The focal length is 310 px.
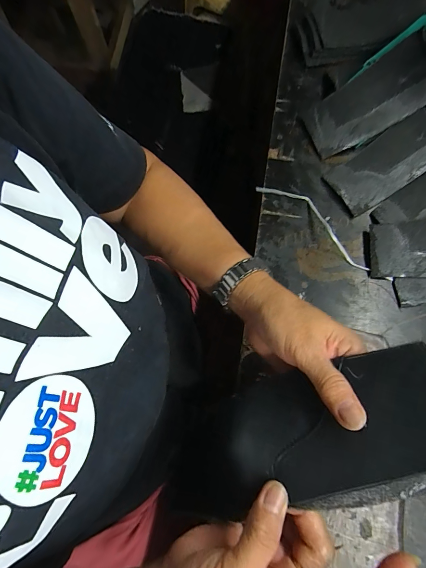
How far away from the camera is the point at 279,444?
213 millimetres

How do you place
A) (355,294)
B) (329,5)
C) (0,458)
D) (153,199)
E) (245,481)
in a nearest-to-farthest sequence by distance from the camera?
(0,458), (245,481), (153,199), (355,294), (329,5)

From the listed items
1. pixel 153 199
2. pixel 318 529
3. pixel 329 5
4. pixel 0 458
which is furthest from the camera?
pixel 329 5

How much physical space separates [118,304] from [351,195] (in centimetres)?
31.0

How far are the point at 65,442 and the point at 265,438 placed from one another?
132 mm

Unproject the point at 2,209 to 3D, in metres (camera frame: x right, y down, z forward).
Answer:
(-0.109, -0.039, 0.168)

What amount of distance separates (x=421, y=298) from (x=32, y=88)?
15.74 inches

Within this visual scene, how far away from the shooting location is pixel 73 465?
0.204 m

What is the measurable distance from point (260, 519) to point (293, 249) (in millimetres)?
269

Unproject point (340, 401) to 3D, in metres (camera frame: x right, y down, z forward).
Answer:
(0.083, 0.076, 0.196)

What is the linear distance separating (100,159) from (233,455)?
25.9cm

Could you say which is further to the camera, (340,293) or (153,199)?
(340,293)

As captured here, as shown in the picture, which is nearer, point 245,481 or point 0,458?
point 0,458

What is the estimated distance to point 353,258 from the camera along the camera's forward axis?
364 mm

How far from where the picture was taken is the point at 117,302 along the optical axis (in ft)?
0.748

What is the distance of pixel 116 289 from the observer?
0.229 m

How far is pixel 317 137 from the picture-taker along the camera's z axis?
0.408m

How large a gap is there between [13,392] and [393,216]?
0.403m

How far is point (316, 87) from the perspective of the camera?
0.439 m

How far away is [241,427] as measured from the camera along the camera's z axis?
0.229 m

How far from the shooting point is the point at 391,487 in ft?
0.642

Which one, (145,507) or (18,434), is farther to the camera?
(145,507)

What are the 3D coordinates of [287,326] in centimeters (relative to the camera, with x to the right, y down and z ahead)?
(5.6, 3.1, 22.7)
